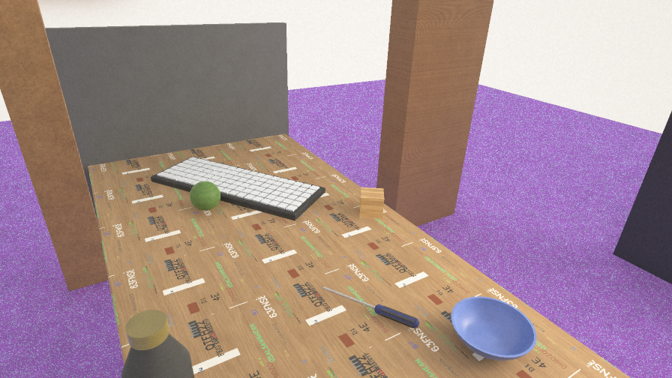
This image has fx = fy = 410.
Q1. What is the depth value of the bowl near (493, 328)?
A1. Approximately 21 inches.

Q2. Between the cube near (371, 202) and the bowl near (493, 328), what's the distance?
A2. Roughly 12 inches in a straight line.

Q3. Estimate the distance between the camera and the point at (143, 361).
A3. It's about 13 inches away.

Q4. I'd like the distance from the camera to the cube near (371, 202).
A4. About 31 inches from the camera.

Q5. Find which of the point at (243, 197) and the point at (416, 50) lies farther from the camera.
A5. the point at (416, 50)

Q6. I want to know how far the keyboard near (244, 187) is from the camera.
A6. Roughly 34 inches from the viewpoint.

